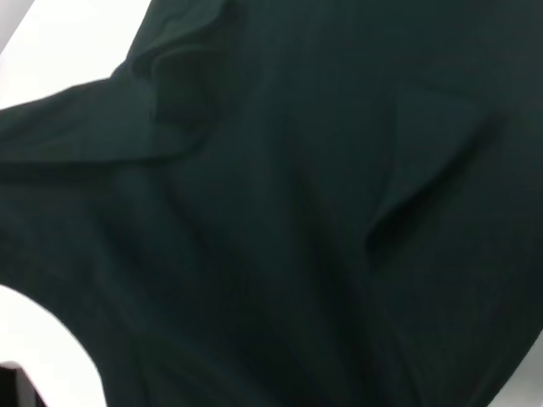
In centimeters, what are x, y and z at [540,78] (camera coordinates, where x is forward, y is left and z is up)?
(30.4, -14.3, 6.6)

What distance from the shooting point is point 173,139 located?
0.423 meters

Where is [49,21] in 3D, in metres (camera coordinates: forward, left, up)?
(0.712, 0.268, 0.221)

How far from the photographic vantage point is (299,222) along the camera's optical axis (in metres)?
0.334

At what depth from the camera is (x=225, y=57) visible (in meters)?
0.436

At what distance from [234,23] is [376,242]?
0.228m

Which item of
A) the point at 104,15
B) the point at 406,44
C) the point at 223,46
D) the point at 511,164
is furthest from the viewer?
the point at 104,15

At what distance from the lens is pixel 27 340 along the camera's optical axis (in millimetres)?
425

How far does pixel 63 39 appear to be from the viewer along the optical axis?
65.9 cm

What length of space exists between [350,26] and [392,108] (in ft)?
0.244

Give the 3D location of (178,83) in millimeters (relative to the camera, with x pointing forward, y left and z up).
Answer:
(437, 70, 91)

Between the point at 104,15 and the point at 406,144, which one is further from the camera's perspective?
the point at 104,15

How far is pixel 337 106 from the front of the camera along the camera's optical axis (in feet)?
1.189

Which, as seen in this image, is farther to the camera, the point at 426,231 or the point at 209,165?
the point at 209,165

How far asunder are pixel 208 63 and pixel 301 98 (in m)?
0.099

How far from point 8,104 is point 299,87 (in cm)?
44.4

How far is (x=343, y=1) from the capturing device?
0.392m

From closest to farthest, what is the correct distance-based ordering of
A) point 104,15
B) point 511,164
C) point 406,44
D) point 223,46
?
point 511,164
point 406,44
point 223,46
point 104,15

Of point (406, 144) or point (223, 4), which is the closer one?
point (406, 144)

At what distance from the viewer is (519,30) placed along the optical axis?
32.1 cm

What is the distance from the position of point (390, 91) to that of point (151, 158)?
18.0cm

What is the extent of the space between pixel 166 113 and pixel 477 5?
0.741ft

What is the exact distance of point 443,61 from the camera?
1.120 ft
